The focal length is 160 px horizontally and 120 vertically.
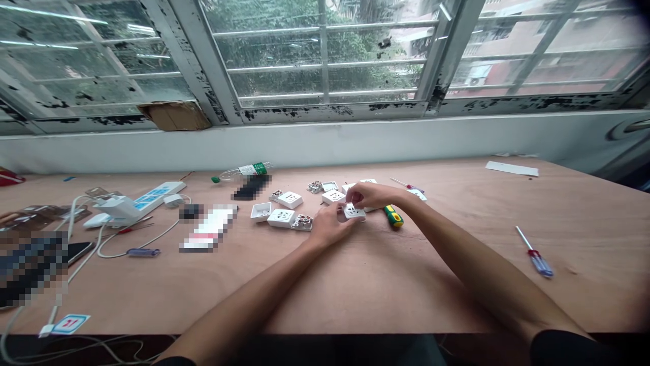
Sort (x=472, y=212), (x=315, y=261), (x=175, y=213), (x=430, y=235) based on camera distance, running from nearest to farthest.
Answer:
(x=430, y=235) → (x=315, y=261) → (x=472, y=212) → (x=175, y=213)

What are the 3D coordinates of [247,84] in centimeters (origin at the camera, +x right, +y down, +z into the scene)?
(-27.4, -46.4, 56.4)

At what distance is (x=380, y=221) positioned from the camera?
1.290ft

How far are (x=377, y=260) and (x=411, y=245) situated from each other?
3.38 inches

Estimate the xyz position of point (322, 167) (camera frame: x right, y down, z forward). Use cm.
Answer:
(-0.7, -9.7, 71.6)

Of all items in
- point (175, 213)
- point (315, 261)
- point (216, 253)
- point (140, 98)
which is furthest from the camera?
point (140, 98)

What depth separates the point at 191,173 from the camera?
714mm

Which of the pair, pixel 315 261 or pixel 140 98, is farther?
pixel 140 98

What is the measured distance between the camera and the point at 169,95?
1.899 ft

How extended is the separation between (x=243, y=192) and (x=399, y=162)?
66.0 centimetres

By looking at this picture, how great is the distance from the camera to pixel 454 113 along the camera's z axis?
0.659 m

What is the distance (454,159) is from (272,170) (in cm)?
80.5

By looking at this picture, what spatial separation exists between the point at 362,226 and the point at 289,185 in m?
0.313

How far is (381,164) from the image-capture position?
2.317 feet

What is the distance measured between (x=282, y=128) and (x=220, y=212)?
1.453ft

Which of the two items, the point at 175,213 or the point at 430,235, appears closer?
the point at 430,235

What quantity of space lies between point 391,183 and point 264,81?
0.638 m

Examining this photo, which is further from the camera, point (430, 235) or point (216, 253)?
point (216, 253)

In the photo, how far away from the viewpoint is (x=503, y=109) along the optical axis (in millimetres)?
669

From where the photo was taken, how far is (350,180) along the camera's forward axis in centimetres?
56.8

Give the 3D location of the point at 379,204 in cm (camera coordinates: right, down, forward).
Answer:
(10.4, 5.1, 30.1)

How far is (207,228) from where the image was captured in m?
0.407

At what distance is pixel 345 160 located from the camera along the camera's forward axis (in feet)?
2.322
